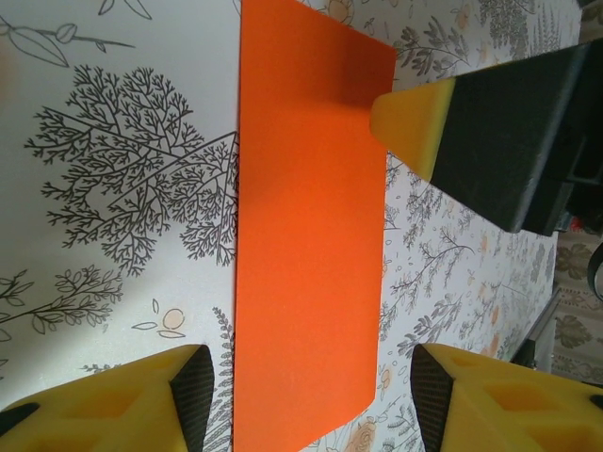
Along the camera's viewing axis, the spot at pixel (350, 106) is 18 centimeters out.
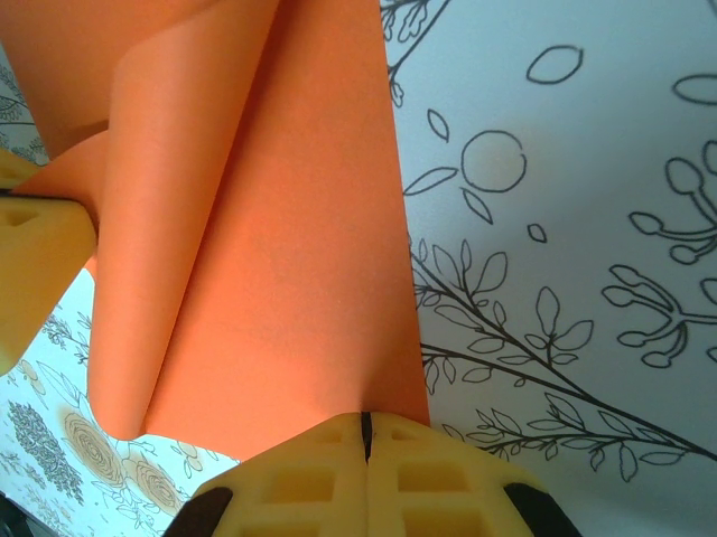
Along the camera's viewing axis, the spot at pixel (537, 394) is 7 centimeters out.
